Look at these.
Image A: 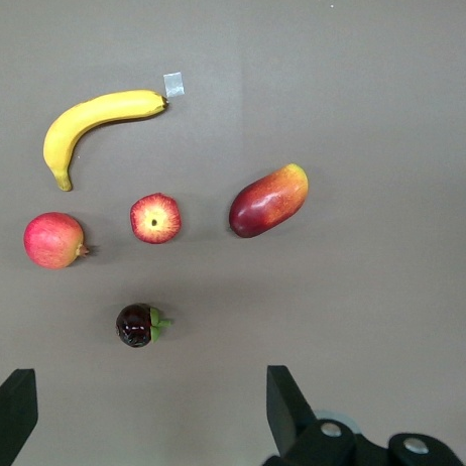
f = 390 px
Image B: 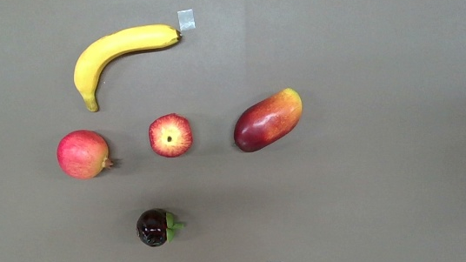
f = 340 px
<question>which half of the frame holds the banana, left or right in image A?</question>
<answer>left</answer>
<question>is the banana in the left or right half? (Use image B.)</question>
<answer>left</answer>
